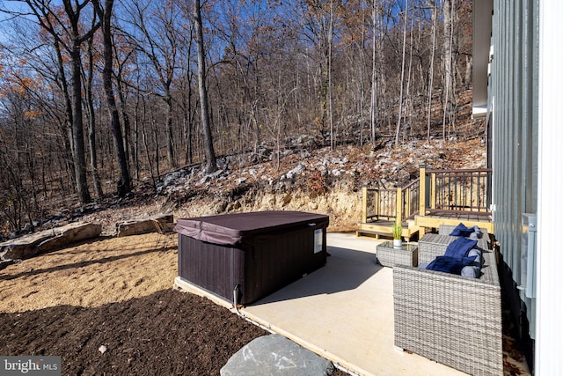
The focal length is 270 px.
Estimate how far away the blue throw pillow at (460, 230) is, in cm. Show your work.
Endpoints: (453, 229), (474, 231)
True size ≈ 29.0 cm
Apparent size = √((474 − 453)² + (231 − 229)²) = 21 px
Distance from the camera = focal length × true size ÷ apparent size = 270 × 29.0 ÷ 21 = 372.9 cm
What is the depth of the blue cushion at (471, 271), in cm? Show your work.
Endpoints: (461, 271), (480, 272)
True size ≈ 14.8 cm
Apparent size = √((480 − 461)² + (272 − 271)²) = 19 px
Distance from the camera = focal length × true size ÷ apparent size = 270 × 14.8 ÷ 19 = 210.3 cm
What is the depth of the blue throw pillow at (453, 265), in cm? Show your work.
Endpoints: (430, 262), (474, 264)
True size ≈ 35.2 cm
Apparent size = √((474 − 430)² + (264 − 262)²) = 44 px
Distance from the camera = focal length × true size ÷ apparent size = 270 × 35.2 ÷ 44 = 216.0 cm
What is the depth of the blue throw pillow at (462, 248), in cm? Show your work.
Endpoints: (447, 246), (476, 246)
True size ≈ 28.8 cm
Apparent size = 476 − 447 = 29 px
Distance from the camera = focal length × true size ÷ apparent size = 270 × 28.8 ÷ 29 = 268.1 cm
